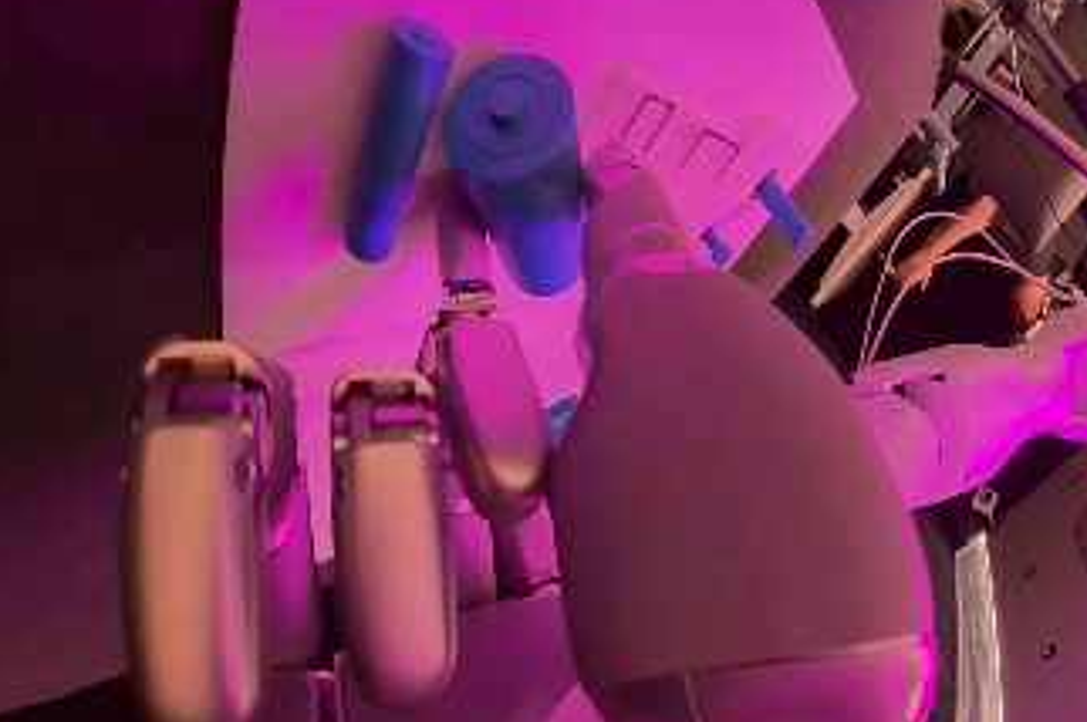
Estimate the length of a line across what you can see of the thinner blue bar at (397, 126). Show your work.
Actual size ≈ 5.0 cm
Edges: (358, 259), (427, 26)
Apparent size = √((427 − 358)² + (259 − 26)²) = 243 px
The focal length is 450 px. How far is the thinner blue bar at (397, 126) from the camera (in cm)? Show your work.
Distance = focal length × actual size / apparent size = 450 × 5.0 / 243 = 9.3 cm
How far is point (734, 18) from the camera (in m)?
0.152
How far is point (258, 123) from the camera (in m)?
0.083
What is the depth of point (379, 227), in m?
0.105
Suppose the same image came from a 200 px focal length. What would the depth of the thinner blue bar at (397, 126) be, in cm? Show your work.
Distance = focal length × actual size / apparent size = 200 × 5.0 / 243 = 4.1 cm
